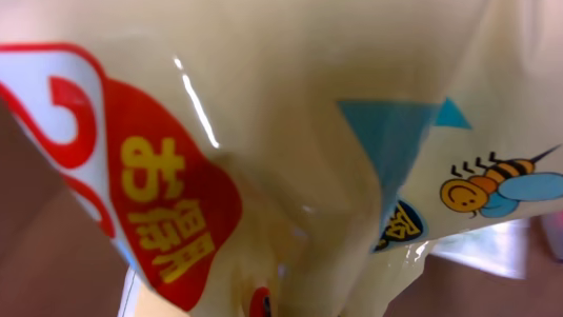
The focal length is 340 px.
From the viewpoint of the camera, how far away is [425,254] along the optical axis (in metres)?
0.285

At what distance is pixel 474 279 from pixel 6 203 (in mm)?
454

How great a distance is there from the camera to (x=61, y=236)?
1.160 feet

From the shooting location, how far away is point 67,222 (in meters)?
0.356

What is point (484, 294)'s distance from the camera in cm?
28.6

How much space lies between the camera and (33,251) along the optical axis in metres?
0.354

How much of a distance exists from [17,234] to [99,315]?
0.437 feet

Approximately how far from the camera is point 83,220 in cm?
35.3

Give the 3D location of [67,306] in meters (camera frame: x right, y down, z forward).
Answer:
(-0.214, 0.148, 0.336)

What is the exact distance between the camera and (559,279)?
28.0cm

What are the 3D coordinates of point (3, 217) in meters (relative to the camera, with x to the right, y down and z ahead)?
(-0.293, 0.062, 0.352)

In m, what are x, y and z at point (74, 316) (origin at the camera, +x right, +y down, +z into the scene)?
(-0.205, 0.156, 0.333)

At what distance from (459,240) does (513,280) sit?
5.4cm

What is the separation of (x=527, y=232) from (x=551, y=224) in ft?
0.095

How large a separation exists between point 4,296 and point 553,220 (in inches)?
20.07

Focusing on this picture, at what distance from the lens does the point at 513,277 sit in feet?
0.933

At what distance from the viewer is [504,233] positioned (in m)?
0.286
